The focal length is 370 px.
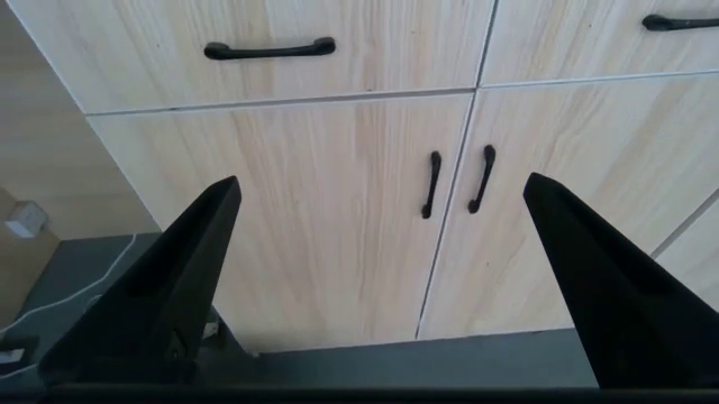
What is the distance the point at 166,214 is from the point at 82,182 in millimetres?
796

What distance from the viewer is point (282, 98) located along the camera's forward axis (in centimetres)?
41.7

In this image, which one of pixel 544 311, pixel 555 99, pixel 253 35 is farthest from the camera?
pixel 544 311

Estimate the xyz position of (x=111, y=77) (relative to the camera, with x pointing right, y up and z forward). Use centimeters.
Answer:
(-25.8, 13.0, 38.3)

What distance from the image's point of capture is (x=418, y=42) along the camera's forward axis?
15.21 inches

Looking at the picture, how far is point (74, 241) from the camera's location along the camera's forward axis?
1247 millimetres

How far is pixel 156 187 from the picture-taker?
1.686 feet

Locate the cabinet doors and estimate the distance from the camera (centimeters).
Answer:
(454, 213), 61.1 centimeters

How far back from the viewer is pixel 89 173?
43.89 inches

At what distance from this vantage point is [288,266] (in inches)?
27.41

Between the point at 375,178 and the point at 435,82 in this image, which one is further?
the point at 375,178

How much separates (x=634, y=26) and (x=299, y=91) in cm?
37.7

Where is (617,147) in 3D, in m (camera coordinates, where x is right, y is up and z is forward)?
(0.386, 0.081, 0.542)

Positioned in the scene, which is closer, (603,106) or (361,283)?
(603,106)

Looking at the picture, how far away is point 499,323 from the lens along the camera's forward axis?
1.008 metres

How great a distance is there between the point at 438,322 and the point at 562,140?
1.990 feet

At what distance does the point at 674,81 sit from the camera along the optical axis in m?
0.466

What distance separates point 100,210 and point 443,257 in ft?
3.755
